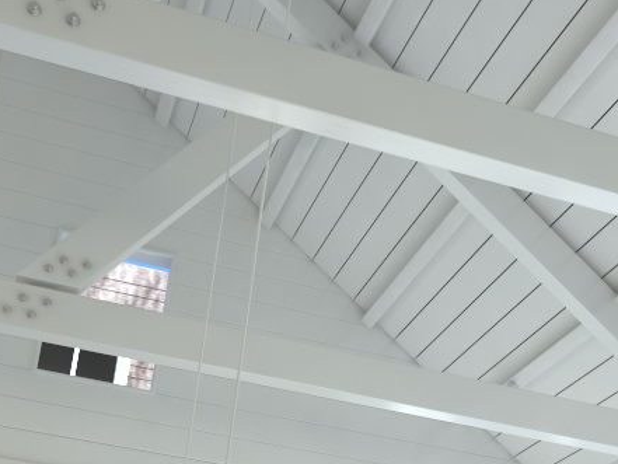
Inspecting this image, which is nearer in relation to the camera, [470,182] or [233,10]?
[470,182]

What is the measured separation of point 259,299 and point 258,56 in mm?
4861

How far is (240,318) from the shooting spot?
851 centimetres

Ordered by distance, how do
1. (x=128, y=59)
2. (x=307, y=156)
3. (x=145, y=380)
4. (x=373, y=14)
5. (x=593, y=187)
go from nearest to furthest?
(x=128, y=59)
(x=593, y=187)
(x=373, y=14)
(x=307, y=156)
(x=145, y=380)

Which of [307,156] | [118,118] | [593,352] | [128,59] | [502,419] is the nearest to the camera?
[128,59]

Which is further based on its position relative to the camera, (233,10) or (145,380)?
(145,380)

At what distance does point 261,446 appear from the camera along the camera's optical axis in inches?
322

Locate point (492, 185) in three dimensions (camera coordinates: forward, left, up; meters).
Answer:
(6.71, -0.98, 0.25)

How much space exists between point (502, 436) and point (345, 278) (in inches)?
61.3

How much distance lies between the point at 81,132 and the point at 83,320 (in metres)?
3.19

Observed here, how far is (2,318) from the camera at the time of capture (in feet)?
18.8

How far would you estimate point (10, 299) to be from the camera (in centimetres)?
577

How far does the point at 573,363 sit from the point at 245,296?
2384 mm

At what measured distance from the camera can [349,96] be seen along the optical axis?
3.89m

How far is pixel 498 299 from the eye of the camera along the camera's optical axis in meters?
7.53

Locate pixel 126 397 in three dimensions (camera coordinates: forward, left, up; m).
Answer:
(8.09, 1.17, -1.06)

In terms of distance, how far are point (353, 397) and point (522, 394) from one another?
2.93ft

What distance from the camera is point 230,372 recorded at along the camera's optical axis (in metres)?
5.92

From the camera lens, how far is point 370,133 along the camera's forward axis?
390 centimetres

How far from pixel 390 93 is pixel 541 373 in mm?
4162

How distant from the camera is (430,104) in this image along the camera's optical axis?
3953 millimetres

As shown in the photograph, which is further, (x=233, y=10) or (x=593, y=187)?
(x=233, y=10)

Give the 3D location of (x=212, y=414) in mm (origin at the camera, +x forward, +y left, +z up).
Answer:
(8178, 640, -1189)
